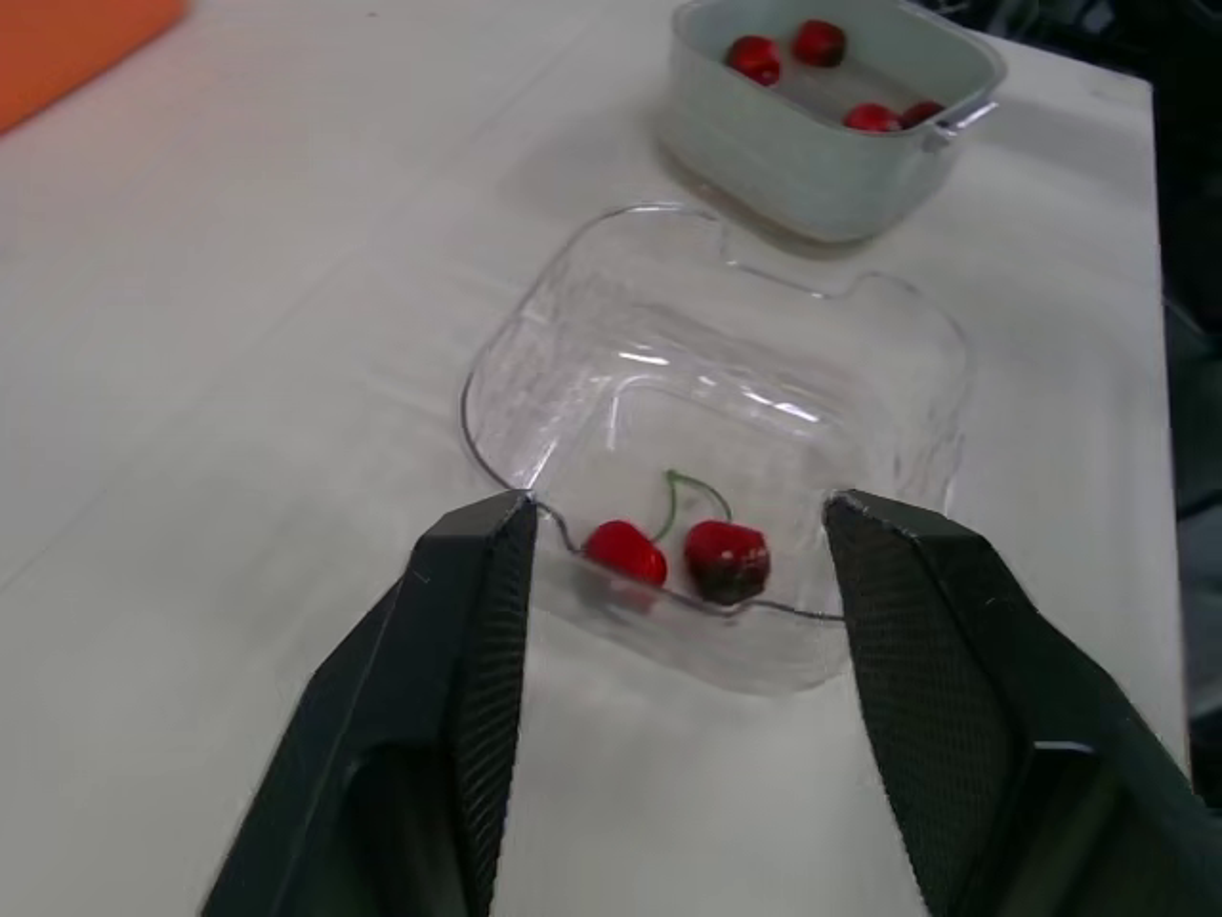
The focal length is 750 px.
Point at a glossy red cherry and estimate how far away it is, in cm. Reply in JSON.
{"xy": [728, 554], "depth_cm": 25.8}
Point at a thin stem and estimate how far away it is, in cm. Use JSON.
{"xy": [676, 478], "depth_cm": 30.5}
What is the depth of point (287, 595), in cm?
25.5
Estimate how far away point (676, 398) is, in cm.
33.2
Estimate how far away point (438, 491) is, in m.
0.288
